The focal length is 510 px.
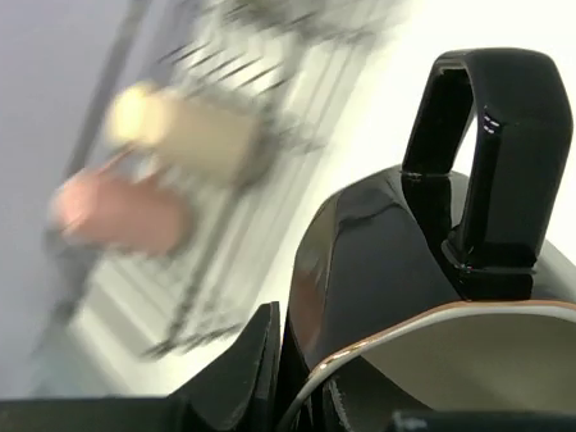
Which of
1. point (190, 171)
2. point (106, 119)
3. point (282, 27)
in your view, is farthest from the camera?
point (106, 119)

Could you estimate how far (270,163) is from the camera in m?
0.504

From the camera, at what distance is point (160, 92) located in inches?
17.37

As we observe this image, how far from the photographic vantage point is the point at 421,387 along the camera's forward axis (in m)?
0.114

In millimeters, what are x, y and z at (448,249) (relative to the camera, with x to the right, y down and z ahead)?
(34, 7, 106)

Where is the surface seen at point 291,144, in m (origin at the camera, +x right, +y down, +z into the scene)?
(0.003, -0.069, 0.492)

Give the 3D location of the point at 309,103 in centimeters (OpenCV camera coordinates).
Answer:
(2.1, -10.7, 48.7)

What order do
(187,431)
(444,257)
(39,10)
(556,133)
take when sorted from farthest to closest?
(39,10), (444,257), (556,133), (187,431)

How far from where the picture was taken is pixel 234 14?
22.86 inches

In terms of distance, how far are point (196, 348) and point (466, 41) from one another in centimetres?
38.4

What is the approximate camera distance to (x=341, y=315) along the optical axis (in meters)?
0.097

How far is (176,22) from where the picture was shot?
2.152 feet

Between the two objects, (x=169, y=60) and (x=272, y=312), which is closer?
(x=272, y=312)

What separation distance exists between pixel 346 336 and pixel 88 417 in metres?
0.064

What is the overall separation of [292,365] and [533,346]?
5.3 cm

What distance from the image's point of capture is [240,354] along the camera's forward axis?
9.7 cm

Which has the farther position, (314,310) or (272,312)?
(272,312)

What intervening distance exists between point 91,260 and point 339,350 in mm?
655

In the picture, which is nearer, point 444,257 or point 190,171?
point 444,257

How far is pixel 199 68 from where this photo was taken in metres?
0.608

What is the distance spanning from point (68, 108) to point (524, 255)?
2.185 feet

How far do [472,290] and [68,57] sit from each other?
2.151ft

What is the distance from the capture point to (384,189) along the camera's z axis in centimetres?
14.3
